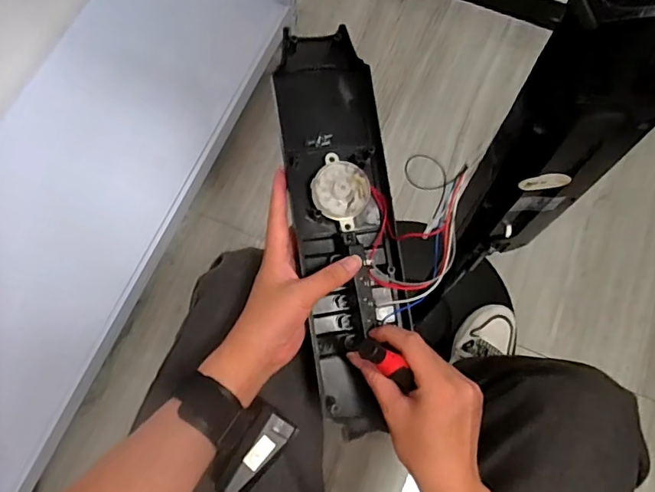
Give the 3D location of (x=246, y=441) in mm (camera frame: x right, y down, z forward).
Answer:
(-61, 147, 383)

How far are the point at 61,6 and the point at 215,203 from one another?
0.52 meters

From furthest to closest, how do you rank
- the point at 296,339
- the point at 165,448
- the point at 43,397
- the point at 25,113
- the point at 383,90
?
the point at 383,90 → the point at 25,113 → the point at 43,397 → the point at 296,339 → the point at 165,448

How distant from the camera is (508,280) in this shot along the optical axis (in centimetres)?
102.5

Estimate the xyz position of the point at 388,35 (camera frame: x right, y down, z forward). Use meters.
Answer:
(0.147, -0.508, 1.231)

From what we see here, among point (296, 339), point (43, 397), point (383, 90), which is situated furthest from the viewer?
point (383, 90)

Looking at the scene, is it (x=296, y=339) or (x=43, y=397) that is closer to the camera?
(x=296, y=339)

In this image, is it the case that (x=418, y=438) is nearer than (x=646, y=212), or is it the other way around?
(x=418, y=438)

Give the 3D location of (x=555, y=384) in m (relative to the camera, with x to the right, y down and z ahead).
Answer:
(0.196, 0.119, 0.439)

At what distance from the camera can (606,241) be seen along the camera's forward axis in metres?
1.04

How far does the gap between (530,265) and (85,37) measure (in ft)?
3.42

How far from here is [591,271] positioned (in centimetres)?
101.9

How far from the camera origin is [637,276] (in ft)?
3.32

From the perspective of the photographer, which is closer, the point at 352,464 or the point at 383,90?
the point at 352,464

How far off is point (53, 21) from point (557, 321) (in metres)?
1.19

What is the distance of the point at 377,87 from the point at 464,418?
37.13 inches

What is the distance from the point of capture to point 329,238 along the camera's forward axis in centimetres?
46.5

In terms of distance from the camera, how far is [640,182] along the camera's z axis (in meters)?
1.09

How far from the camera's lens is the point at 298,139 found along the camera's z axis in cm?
47.6

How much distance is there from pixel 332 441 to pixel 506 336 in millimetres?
358

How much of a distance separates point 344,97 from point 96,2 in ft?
2.89

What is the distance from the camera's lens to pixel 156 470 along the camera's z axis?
0.35m

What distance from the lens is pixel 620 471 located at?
409 mm
